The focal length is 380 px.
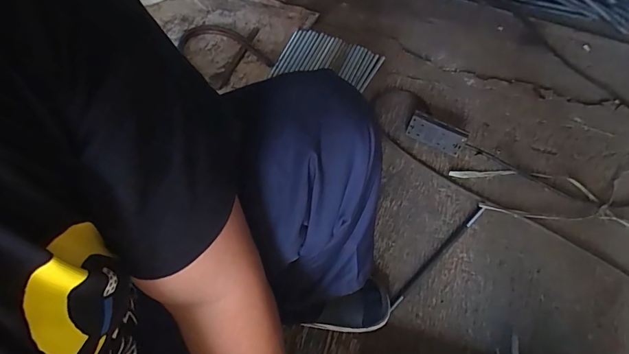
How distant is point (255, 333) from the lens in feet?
1.040

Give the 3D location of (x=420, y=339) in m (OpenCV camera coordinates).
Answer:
(0.189, 0.291, 0.683)

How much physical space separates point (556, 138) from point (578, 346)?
48.1 centimetres

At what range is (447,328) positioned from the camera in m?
0.700

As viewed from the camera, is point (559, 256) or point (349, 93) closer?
point (349, 93)

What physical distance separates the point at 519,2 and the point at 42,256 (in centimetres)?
135.6

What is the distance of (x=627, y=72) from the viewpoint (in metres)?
1.112

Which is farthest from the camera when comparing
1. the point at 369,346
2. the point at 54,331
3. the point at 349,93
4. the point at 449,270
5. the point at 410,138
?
the point at 410,138

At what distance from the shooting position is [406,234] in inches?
31.41

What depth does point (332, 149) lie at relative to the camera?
1.094ft

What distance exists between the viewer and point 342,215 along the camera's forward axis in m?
0.370

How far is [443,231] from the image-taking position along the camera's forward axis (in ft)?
2.617

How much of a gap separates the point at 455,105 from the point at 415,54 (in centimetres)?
20.4

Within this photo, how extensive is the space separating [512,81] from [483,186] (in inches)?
14.45

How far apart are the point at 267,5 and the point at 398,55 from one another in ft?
1.477

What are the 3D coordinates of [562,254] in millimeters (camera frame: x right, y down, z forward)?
(503, 158, 777)

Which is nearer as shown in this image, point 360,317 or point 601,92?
point 360,317

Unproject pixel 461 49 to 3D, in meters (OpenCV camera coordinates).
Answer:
(0.415, -0.359, 1.078)

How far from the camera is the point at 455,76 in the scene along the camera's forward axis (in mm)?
1034

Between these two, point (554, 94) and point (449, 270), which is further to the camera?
point (554, 94)

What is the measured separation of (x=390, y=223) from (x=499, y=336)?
28.3 cm

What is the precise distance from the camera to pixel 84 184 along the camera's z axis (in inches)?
6.94

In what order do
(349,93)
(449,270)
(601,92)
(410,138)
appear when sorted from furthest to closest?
(601,92)
(410,138)
(449,270)
(349,93)
